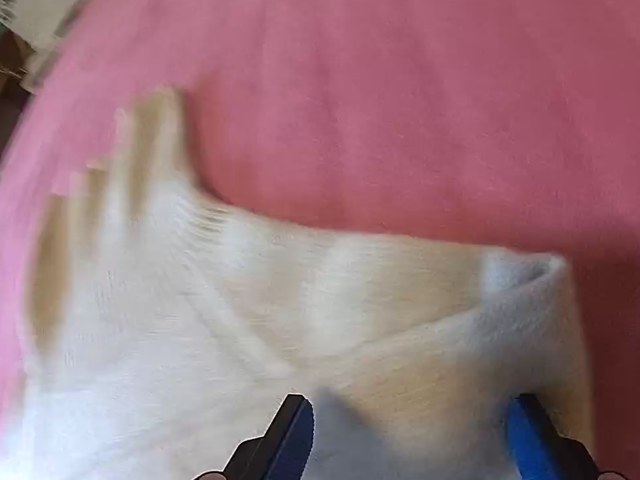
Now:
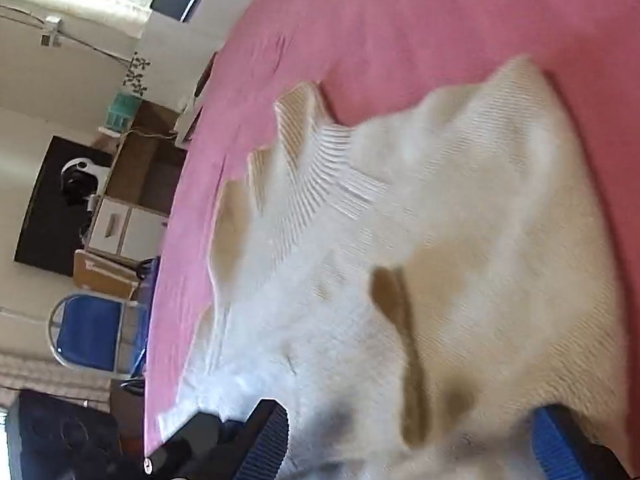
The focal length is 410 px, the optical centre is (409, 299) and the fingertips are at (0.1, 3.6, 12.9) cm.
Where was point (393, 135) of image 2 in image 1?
[292, 269]
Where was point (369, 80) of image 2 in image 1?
[257, 127]
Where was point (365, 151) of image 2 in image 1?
[242, 274]
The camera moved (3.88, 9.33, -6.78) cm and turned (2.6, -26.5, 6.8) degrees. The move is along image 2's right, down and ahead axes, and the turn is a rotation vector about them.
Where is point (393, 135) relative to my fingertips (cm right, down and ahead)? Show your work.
Same point in image 1: (292, 269)
Lens distortion: small
Without the rotation = (292, 269) rotated by (-2.6, 26.5, -6.8) degrees = (484, 291)
Disparity in y = 291 − 135 = 156 px
Pixels from centre = 291 − 299 = -8 px
Depth = (focal length × move down − pixels from centre × move ahead) ÷ disparity = (410 × 9.33 − (-8) × (-6.78)) ÷ 156 = (3825.3 − 54.24) ÷ 156 = 3771.06 ÷ 156 = 24.2 cm
Right of the camera ≈ -1.0 cm
Down from the camera ≈ -10.3 cm
From the fingertips = (right, down, depth) − fingertips = (-1.0, -10.3, 24.2) − (0.1, 3.6, 12.9) = (-1.1, -13.9, 11.3) cm
Would closing now pinch that exact spot? no
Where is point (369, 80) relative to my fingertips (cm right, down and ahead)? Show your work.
Same point in image 1: (257, 127)
Lens distortion: too large to triangulate
Depth by eye ≈ 29.4 cm
Right of the camera ≈ -3.2 cm
Down from the camera ≈ -17.5 cm
From the fingertips = (right, down, depth) − fingertips = (-3.2, -17.5, 29.4) − (0.1, 3.6, 12.9) = (-3.3, -21.1, 16.5) cm
Would closing now pinch that exact spot? no
